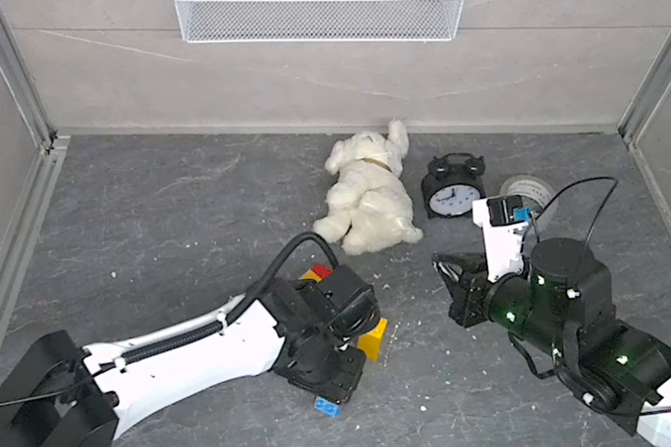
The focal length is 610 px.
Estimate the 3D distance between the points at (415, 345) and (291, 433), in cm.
22.9
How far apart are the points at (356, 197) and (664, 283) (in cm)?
53.2
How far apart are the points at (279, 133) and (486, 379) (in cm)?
60.2
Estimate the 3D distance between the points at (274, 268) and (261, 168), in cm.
56.6
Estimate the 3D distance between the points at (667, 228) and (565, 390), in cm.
43.8
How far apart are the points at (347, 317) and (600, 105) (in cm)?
83.9
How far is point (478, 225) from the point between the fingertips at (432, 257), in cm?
9.8
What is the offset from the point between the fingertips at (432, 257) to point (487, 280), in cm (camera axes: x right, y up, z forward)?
4.1, -1.4, -9.5
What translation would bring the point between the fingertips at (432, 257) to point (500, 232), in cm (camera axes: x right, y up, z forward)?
5.4, 3.9, -9.9
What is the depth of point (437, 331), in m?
0.96
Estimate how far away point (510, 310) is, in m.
0.65
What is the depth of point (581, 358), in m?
0.57
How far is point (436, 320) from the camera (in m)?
0.97
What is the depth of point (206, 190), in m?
1.14
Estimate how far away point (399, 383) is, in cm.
90.9
